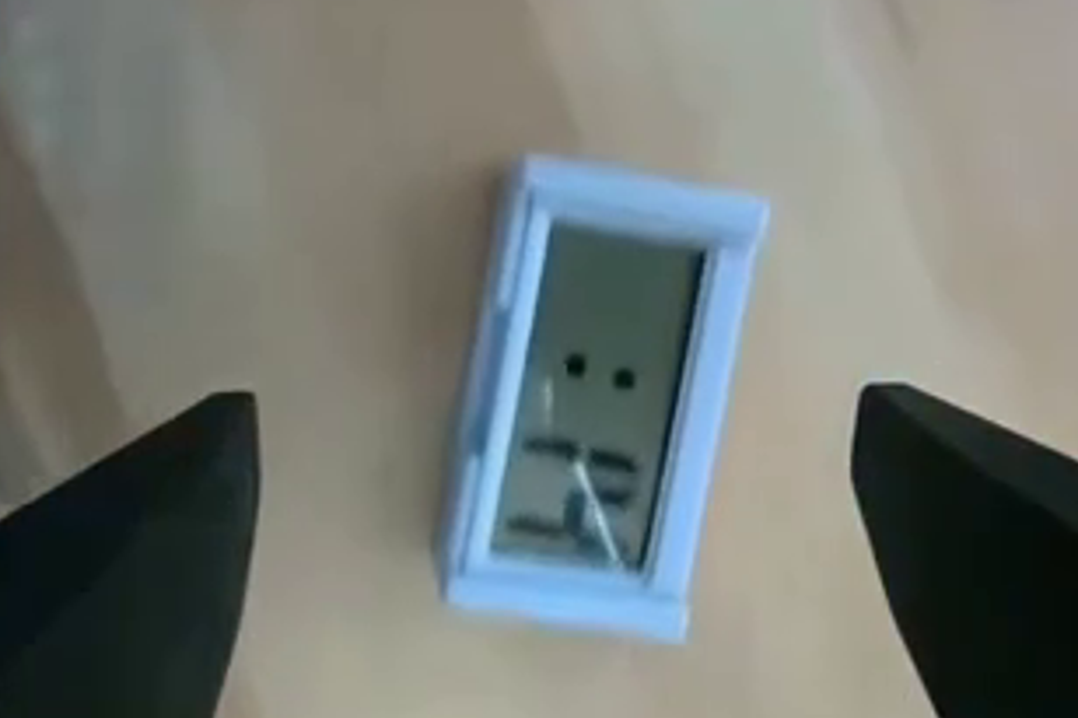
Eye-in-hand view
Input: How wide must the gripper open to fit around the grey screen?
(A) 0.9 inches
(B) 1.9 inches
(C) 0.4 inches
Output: A
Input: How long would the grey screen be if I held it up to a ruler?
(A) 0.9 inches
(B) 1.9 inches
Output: B
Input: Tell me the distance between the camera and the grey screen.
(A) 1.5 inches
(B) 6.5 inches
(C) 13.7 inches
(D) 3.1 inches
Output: B
